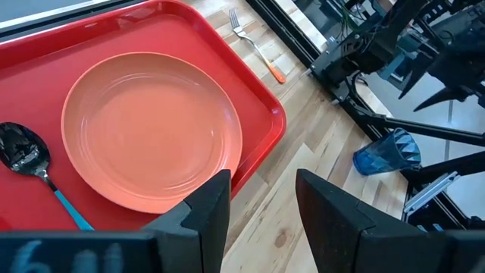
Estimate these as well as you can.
gripper opening for the blue cup	75 millimetres.
the blue cup camera depth	514 millimetres.
the spoon range from camera	273 millimetres.
